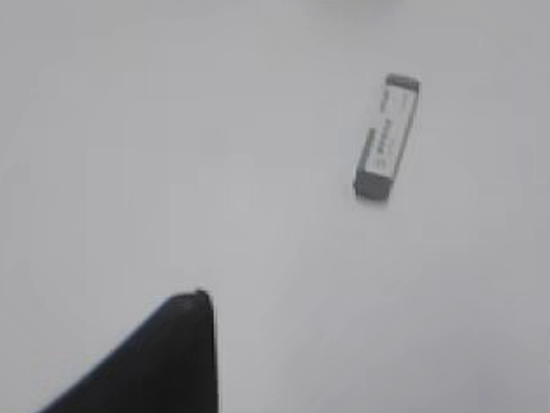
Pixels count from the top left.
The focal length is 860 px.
1. Which is the closer of the two, the spot at (x=423, y=91) or the spot at (x=179, y=394)?
The spot at (x=179, y=394).
2. Check whether the distance from the camera to the spot at (x=319, y=331) exceeds 760 millimeters.
Nope.
3. Depth to the spot at (x=256, y=272), please.
About 355 millimeters.
4. How far apart are the spot at (x=463, y=165) and the spot at (x=423, y=91) in real space, point to point?
About 42 millimeters.
5. Give the depth of the spot at (x=447, y=196) relative to the camera.
About 365 millimeters.
6. Please report the distance between the lens and the spot at (x=463, y=165).
About 371 millimeters.
7. Could you work out the distance between the spot at (x=53, y=84) and the spot at (x=256, y=272)?
About 132 millimeters.
